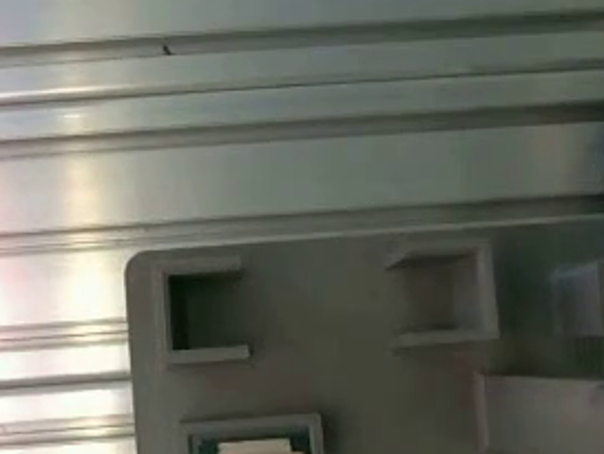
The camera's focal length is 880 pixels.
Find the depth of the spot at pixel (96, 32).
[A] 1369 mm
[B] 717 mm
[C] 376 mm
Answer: C
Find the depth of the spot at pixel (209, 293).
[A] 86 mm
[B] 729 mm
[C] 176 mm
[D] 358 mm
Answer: D
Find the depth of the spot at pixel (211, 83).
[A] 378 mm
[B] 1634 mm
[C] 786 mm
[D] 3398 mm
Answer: A
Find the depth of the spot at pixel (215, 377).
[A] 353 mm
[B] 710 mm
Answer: A
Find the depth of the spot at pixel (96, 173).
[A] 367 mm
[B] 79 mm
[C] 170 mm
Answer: A
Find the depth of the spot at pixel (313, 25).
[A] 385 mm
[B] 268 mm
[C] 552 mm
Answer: A
